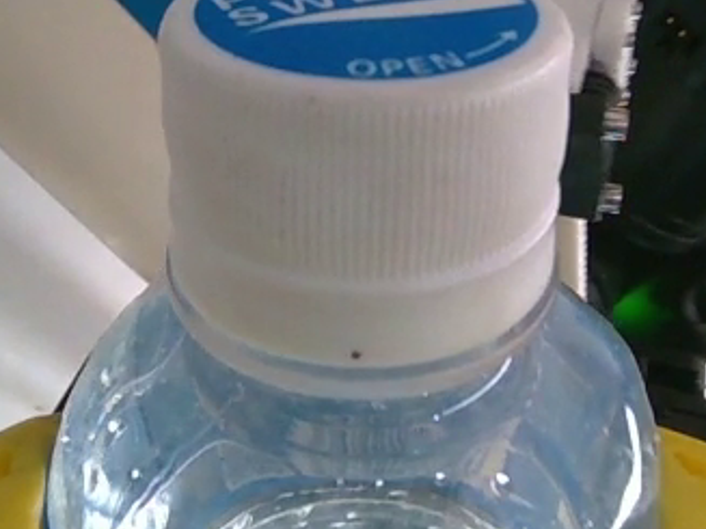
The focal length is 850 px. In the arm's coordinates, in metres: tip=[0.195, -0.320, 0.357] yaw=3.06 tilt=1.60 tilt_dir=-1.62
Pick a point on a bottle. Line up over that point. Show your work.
Bottle: at (359, 450)
Where the gripper would land: (352, 478)
Gap right in the image ≈ -0.010 m
Gap up in the image ≈ -0.011 m (as if seen from straight overhead; perspective puts the point's pixel above the landing spot)
Image right, in the arm's axes = (cos(yaw), sin(yaw)) = (cos(3.06), sin(3.06)) = (-0.997, 0.082)
Image up, in the arm's axes = (-sin(yaw), cos(yaw)) = (-0.082, -0.997)
Move = gap right · image right + gap up · image up = -0.010 · (-0.997, 0.082) + (-0.011) · (-0.082, -0.997) = (0.011, 0.010) m
New position = tip + move = (0.195, -0.320) + (0.011, 0.010) = (0.206, -0.310) m
Distance to move = √(0.011² + 0.010²) = 0.015 m
Lined up before the move (within 0.02 m)? 0.015 < 0.02, so yes
